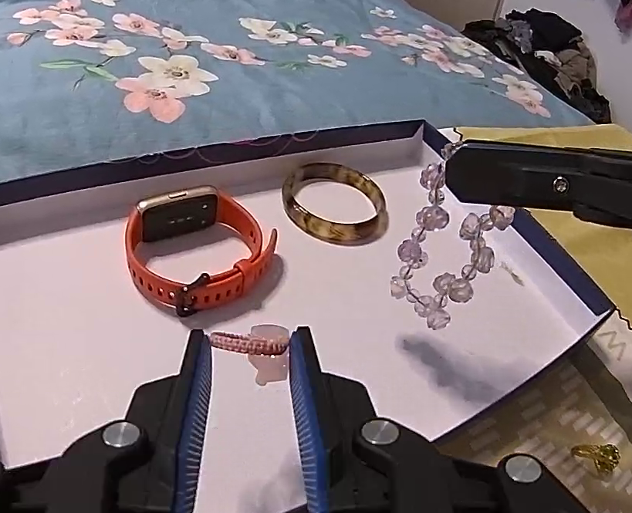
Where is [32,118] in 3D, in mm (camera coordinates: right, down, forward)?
(-262, -128, 374)

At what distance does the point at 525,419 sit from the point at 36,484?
20.8 cm

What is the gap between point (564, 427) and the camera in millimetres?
204

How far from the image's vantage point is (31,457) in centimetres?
14.3

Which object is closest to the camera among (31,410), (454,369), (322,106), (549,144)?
(31,410)

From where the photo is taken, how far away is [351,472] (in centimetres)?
7.8

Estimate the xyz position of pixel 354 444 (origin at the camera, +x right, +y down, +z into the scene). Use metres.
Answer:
(0.008, 0.034, 0.082)

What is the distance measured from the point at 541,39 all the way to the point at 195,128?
1.540m

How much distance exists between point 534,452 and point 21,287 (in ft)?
0.830

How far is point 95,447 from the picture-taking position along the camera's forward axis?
0.073 m

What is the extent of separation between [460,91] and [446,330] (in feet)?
1.813

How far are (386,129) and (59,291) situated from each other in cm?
22.8

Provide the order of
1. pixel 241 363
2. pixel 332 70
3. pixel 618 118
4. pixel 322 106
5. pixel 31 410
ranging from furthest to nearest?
pixel 618 118 > pixel 332 70 > pixel 322 106 > pixel 241 363 > pixel 31 410

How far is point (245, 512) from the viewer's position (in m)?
0.152

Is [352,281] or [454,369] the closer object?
[454,369]

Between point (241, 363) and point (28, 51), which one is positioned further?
point (28, 51)

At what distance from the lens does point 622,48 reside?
4.398 feet

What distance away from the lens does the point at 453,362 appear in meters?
0.220

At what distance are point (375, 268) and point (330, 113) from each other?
0.305 m

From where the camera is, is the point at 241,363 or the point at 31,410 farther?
the point at 241,363

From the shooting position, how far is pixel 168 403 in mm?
90

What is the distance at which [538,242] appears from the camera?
0.267m

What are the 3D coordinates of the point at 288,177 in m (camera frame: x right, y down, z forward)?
(-0.016, -0.047, 0.280)
